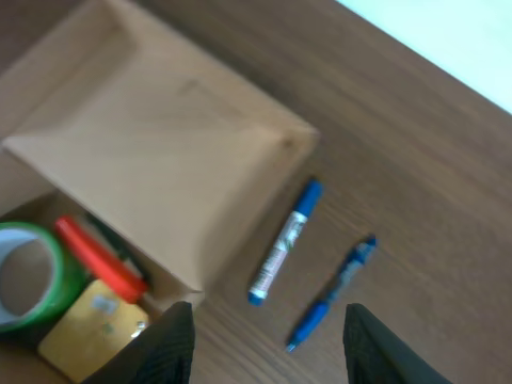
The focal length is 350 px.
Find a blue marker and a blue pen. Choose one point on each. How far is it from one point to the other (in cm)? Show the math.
Blue marker: pixel (312, 193), depth ~ 36.6 cm
Blue pen: pixel (356, 259), depth ~ 35.8 cm
Difference in the image plane ~ 8.2 cm
Depth difference = 36.6 - 35.8 = 0.8 cm
Total distance = sqrt(difference in the image plane**2 + depth difference**2) = sqrt(8.2**2 + 0.8**2) = 8.2 cm
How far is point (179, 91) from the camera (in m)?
0.286
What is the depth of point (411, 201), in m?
0.388
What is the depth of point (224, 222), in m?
0.262
